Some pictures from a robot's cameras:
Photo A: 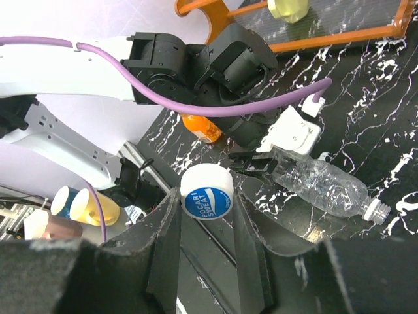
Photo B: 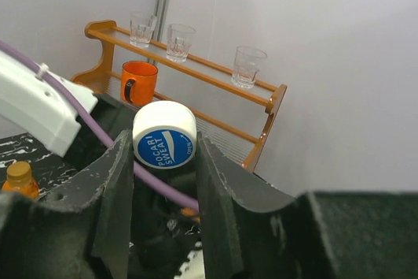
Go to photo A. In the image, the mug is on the left.
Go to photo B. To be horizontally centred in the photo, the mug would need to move right.
